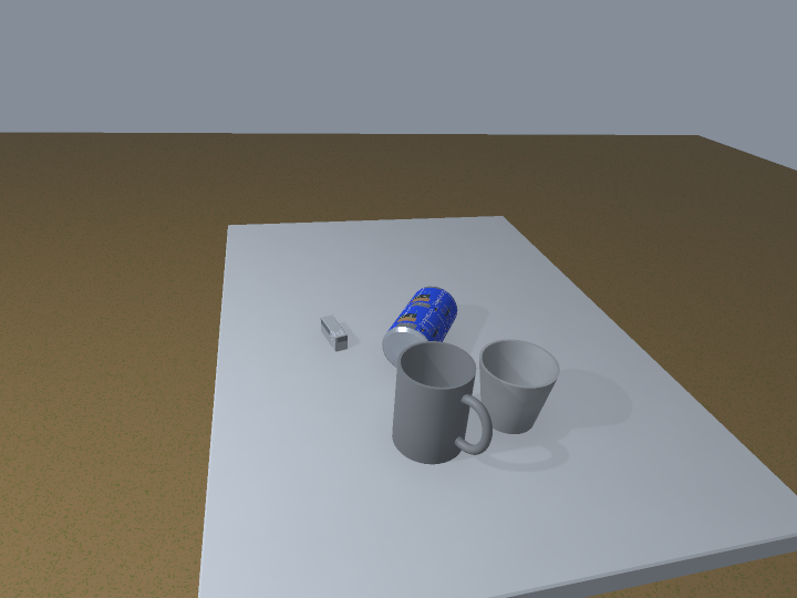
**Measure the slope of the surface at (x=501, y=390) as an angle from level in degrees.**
80

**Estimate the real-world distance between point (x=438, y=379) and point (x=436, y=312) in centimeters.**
12.3

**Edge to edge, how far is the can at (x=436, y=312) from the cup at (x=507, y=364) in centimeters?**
6.8

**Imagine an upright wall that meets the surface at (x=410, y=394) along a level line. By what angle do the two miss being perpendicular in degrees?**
90

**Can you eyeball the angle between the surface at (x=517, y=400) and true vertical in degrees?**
10

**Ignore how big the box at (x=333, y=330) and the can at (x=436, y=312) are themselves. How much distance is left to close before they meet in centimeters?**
5.4

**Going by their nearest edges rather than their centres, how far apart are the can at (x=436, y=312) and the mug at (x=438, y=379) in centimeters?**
5.8

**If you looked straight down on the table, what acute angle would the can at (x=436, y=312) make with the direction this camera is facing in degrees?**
19

